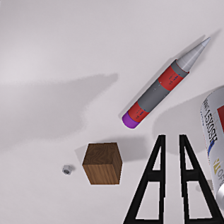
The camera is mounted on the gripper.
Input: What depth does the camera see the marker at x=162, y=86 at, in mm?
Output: approx. 245 mm
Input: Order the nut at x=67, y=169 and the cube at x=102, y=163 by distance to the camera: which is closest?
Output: the cube
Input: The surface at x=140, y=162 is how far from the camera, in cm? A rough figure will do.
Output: approx. 34 cm
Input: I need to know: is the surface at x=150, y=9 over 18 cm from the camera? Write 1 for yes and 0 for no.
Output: 1
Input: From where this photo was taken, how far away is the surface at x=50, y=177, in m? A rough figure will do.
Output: approx. 0.39 m
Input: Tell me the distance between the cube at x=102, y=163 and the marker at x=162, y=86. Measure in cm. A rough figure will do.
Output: approx. 12 cm
